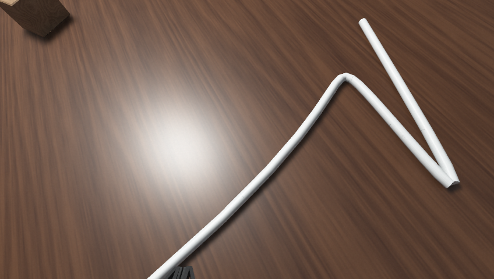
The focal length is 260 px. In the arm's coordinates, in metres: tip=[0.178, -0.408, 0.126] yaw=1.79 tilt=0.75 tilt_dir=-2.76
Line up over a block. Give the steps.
Block: at (36, 14)
Where the gripper would land if it went straight down: (204, 270)
Gap right in the picture ~ -0.193 m
Gap up in the picture ~ 0.244 m
Picture right, in the arm's axes = (cos(yaw), sin(yaw)) = (cos(1.79), sin(1.79)) = (-0.217, 0.976)
Picture up, in the arm's axes = (-sin(yaw), cos(yaw)) = (-0.976, -0.217)
Move = gap right * picture right + gap up * picture up = -0.193 * (-0.217, 0.976) + 0.244 * (-0.976, -0.217) = (-0.196, -0.241) m
New position = tip + move = (0.178, -0.408) + (-0.196, -0.241) = (-0.018, -0.649) m
Length of the move = sqrt((-0.196)**2 + (-0.241)**2) = 0.311 m
Lined up already (within 0.02 m)? 0.311 >= 0.02, so no
